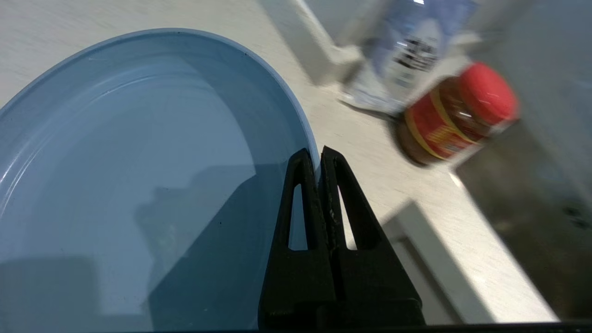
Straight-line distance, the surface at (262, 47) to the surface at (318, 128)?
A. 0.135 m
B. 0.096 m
A. 0.135 m
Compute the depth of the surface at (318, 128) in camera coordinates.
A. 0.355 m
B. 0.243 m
A. 0.355 m
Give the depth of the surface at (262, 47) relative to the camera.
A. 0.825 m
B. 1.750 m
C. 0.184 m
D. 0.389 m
D. 0.389 m
